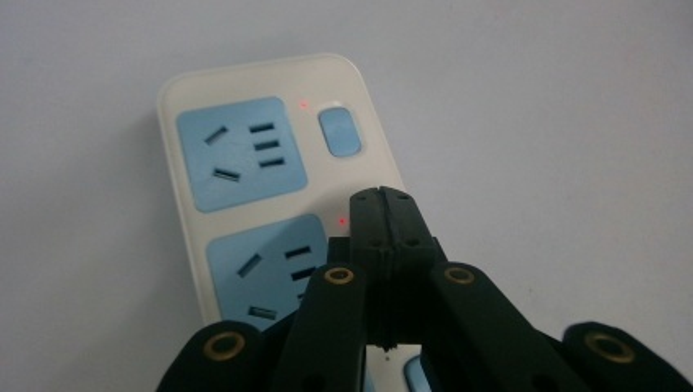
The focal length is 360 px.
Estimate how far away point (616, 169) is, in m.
0.179
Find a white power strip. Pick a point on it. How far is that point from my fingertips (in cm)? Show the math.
Where the fingertips would meet: at (376, 219), depth ≈ 11.4 cm
White power strip: at (278, 149), depth ≈ 11.4 cm
Ahead = object depth − fingertip depth = 11.4 − 11.4 = 0.0 cm
Right of the fingertips ≈ -3.1 cm
Down from the fingertips ≈ -2.3 cm
Total distance = √(ahead² + right² + down²) = √(0.0² + (-3.1)² + (-2.3)²) = 3.9 cm
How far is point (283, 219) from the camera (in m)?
0.108
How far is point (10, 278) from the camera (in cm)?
11.5
